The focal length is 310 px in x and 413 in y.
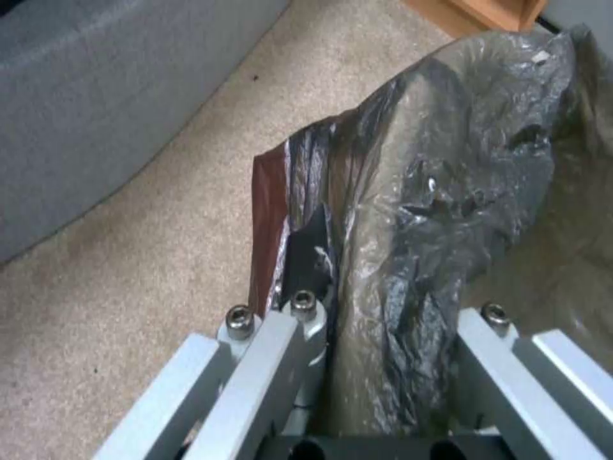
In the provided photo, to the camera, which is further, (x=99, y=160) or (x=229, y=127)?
(x=229, y=127)

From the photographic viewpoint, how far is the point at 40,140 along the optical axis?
29.5cm

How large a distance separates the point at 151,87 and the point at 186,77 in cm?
5.7

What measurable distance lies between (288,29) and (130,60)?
1.233ft

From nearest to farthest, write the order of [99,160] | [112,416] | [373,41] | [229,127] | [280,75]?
[112,416] → [99,160] → [229,127] → [280,75] → [373,41]

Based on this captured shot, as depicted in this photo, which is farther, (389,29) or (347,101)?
(389,29)

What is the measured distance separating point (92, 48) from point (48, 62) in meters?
0.035

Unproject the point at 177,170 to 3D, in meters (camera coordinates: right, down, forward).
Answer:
(-0.184, -0.064, 0.442)

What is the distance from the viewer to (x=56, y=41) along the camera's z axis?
25.6cm

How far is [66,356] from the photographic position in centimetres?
32.7

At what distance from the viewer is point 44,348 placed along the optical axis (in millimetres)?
325

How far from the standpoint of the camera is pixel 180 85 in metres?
0.409

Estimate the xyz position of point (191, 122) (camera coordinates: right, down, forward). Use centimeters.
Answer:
(-17.8, -12.4, 47.9)

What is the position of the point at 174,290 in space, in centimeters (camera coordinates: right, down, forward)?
(-16.1, 5.4, 37.8)

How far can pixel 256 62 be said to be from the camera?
0.563m

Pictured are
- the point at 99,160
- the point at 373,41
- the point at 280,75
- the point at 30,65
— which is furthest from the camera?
the point at 373,41

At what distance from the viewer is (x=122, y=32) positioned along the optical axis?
29.3 centimetres

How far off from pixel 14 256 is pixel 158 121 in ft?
0.646

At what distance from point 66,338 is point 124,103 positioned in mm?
202

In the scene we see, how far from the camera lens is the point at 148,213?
0.408 m

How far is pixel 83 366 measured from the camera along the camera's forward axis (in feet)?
1.074

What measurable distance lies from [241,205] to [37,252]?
242mm

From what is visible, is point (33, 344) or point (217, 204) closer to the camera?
point (33, 344)
